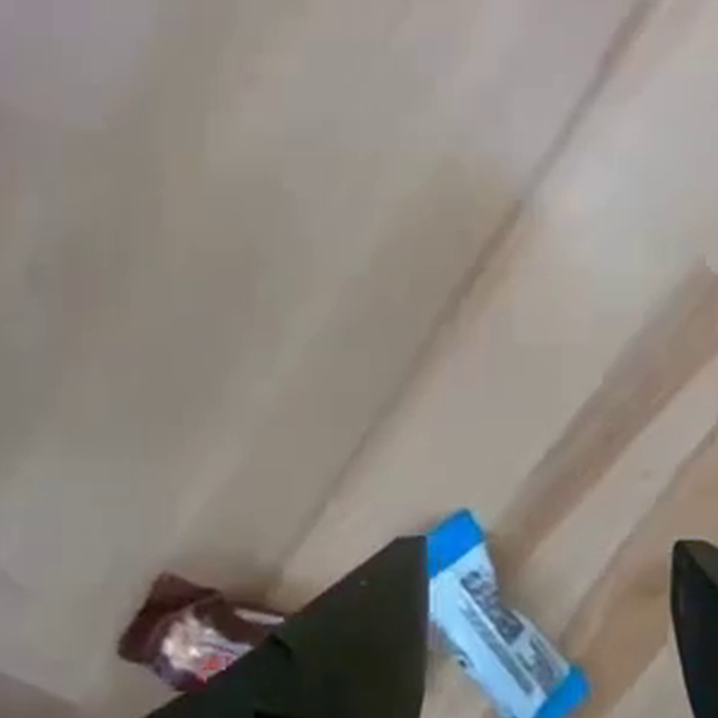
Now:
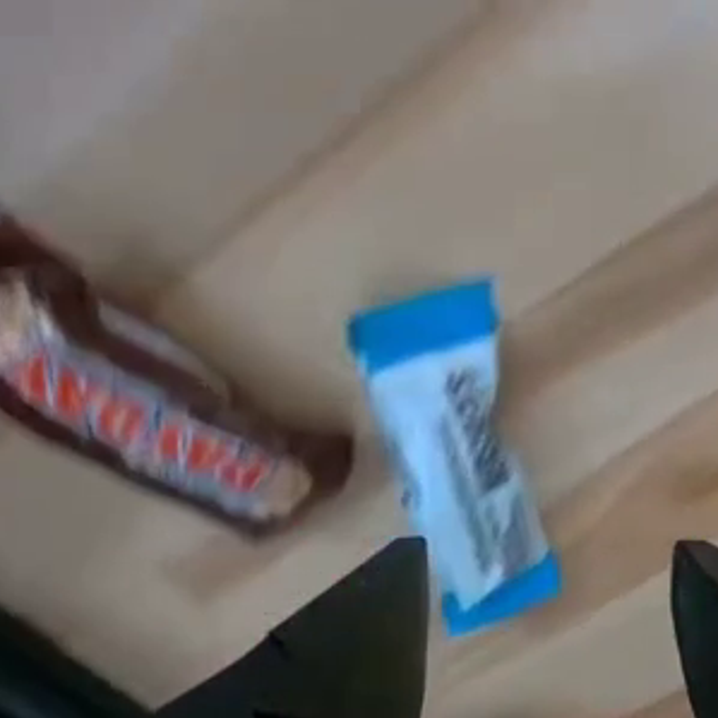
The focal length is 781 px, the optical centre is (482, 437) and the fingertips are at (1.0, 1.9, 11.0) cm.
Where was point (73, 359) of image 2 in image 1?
[231, 646]
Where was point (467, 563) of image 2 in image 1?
[516, 693]
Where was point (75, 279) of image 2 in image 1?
[219, 600]
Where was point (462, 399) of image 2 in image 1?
[475, 589]
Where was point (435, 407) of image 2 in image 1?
[461, 599]
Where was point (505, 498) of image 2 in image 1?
[526, 640]
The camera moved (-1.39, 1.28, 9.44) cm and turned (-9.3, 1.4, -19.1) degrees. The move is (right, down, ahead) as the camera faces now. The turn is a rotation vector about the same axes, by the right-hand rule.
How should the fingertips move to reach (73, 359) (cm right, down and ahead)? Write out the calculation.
Match in image 1: (231, 646)
Lens distortion: small
With the camera's turn undone = (231, 646) rotated by (9.3, -1.4, 19.1) degrees = (182, 424)
Parallax in x = 182 - 73 = 109 px
Pixels from centre = 182 - 482 = -300 px
Depth = (focal length * move right - pixels from centre * move ahead) / parallax = (781 * (-1.39) - (-300) * 9.44) / 109 = (-1085.59 - (-2832)) / 109 = 1746.41 / 109 = 16.0 cm
Right of the camera = (x - centre x) * depth / focal length = (73 - 482) * 16.0 / 781 = -8.4 cm
Down from the camera = (y - centre y) * depth / focal length = (359 - 437) * 16.0 / 781 = -1.6 cm
From the fingertips = (right, down, depth) - fingertips = (-8.4, -1.6, 16.0) - (1.0, 1.9, 11.0) = (-9.4, -3.5, 5.0) cm
If I closed now, would that point be between the fingertips? no
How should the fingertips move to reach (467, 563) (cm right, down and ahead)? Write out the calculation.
Match in image 1: (516, 693)
Lens distortion: small
With the camera's turn undone = (516, 693) rotated by (9.3, -1.4, 19.1) degrees = (434, 555)
Parallax in x = 434 - 467 = -33 px
Pixels from centre = 434 - 482 = -48 px
Depth = (focal length * move right - pixels from centre * move ahead) / parallax = (781 * (-1.39) - (-48) * 9.44) / (-33) = (-1085.59 - (-453.12)) / (-33) = -632.47 / (-33) = 19.2 cm
Right of the camera = (x - centre x) * depth / focal length = (467 - 482) * 19.2 / 781 = -0.4 cm
Down from the camera = (y - centre y) * depth / focal length = (563 - 437) * 19.2 / 781 = 3.1 cm
From the fingertips = (right, down, depth) - fingertips = (-0.4, 3.1, 19.2) - (1.0, 1.9, 11.0) = (-1.4, 1.2, 8.2) cm
If I closed now, would that point be between the fingertips? no
